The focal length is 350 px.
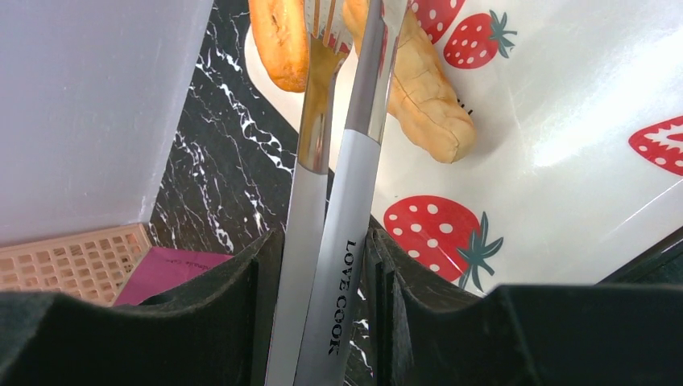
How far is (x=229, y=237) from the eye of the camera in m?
0.45

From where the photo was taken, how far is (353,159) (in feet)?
0.45

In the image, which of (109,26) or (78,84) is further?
(78,84)

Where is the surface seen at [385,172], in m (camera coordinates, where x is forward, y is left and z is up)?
(0.274, -0.034, 0.019)

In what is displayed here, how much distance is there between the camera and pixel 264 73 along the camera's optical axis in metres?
0.34

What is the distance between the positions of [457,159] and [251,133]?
0.26 metres

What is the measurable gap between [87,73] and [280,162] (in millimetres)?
264

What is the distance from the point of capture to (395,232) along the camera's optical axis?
0.27 m

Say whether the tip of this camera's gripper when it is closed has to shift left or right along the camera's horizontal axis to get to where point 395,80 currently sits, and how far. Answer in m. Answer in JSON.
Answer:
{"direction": "right", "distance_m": 0.039}

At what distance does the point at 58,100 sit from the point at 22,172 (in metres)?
0.12

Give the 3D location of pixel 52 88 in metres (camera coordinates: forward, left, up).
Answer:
(0.397, 0.333, 0.125)

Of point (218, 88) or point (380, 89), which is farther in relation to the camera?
point (218, 88)

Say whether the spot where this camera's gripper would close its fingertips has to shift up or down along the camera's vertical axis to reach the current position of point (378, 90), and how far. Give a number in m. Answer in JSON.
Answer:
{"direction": "up", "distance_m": 0.061}

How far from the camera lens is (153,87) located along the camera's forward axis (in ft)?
1.52

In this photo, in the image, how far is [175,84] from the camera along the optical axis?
0.48m

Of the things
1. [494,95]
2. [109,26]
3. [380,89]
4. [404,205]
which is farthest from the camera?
[109,26]

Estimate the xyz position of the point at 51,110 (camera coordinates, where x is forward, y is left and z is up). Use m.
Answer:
(0.416, 0.350, 0.104)

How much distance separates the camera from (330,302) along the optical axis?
0.423 feet

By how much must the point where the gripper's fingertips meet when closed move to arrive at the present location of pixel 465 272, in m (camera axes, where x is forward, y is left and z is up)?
(0.092, -0.094, -0.035)

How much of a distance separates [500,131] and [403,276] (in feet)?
0.52

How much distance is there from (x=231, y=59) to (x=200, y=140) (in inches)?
4.87

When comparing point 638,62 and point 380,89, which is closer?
point 380,89

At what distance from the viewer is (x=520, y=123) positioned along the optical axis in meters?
0.21

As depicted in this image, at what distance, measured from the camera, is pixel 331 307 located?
12.9cm

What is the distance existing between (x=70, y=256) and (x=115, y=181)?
0.14 m

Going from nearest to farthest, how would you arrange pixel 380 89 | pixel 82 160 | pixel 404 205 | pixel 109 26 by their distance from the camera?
1. pixel 380 89
2. pixel 404 205
3. pixel 109 26
4. pixel 82 160

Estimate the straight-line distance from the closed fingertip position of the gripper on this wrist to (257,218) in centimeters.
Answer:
27.0
